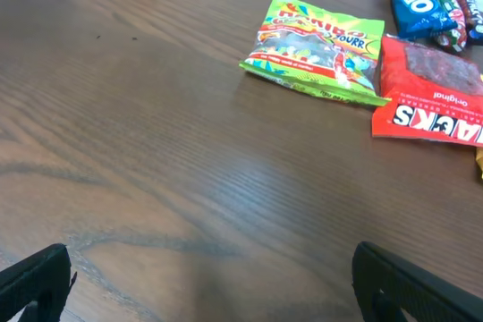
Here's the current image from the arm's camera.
Prompt: Ignoring the half of the frame that the Oreo packet seen at x=422, y=18 is in, which half remains to look at, right or left?
[A] left
[B] right
Response: A

Prompt: From the camera's view, which of the two is not the leftmost: the Oreo packet seen at x=422, y=18 or the Haribo packet seen at x=315, y=53?
[A] the Oreo packet
[B] the Haribo packet
Response: A

